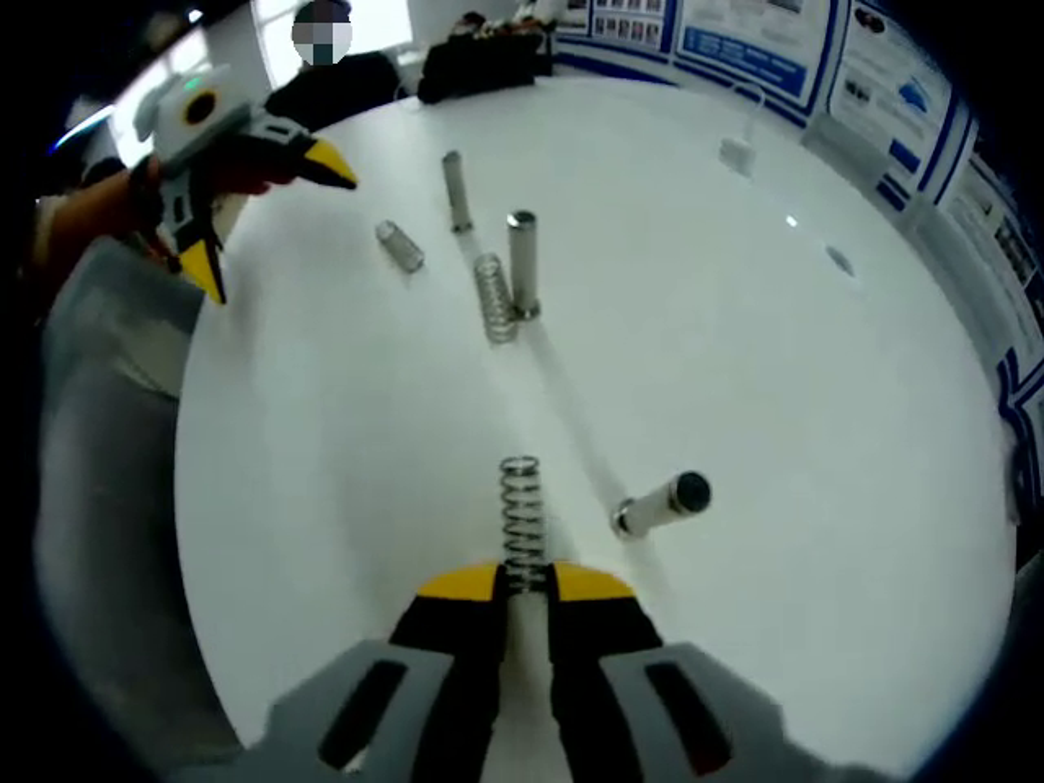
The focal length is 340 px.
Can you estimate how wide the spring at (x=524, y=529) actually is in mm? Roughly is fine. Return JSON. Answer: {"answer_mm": 16}
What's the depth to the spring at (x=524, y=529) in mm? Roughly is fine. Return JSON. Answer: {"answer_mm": 125}
